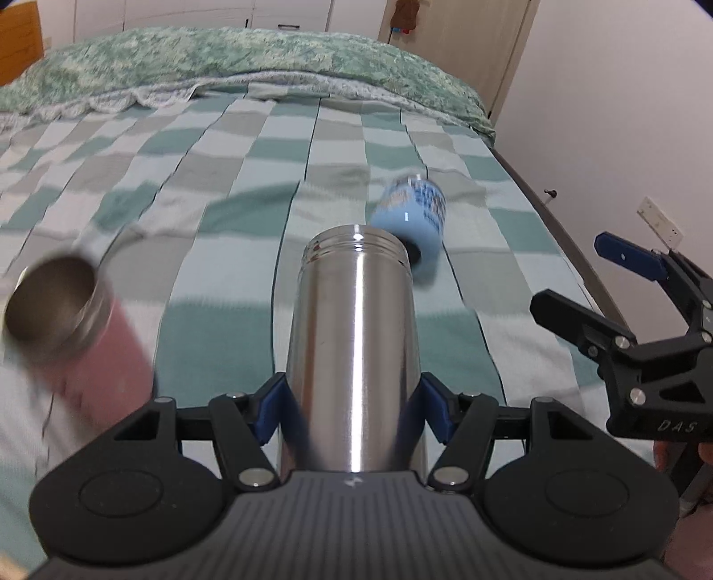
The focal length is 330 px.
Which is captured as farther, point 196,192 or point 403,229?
point 196,192

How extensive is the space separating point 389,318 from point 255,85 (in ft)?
2.529

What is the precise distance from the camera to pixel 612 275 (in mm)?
1169

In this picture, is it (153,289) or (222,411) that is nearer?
(222,411)

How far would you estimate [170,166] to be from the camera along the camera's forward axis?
0.420 metres

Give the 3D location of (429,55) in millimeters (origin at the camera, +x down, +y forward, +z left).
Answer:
(-1484, 1599, -453)

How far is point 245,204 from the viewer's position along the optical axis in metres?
0.385

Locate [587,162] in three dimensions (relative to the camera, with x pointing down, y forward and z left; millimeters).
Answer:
(-683, 1269, -1165)

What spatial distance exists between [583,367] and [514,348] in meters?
0.093

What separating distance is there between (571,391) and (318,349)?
0.290m

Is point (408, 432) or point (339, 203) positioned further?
point (339, 203)

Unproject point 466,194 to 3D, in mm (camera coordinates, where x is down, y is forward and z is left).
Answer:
(-164, 491, -176)

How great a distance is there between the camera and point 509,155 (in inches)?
75.29

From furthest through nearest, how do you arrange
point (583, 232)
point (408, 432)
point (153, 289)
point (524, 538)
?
point (583, 232) > point (153, 289) > point (408, 432) > point (524, 538)

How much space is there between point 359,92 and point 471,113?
340mm

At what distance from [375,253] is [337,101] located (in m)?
0.700

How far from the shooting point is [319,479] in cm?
6.0

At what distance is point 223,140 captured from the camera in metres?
0.500

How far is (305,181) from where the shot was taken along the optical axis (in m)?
0.448

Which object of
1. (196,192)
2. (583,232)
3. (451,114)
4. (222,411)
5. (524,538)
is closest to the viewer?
(524,538)

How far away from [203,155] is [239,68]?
396 millimetres

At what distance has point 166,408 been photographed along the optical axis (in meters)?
0.082

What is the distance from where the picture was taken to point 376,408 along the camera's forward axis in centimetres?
11.2
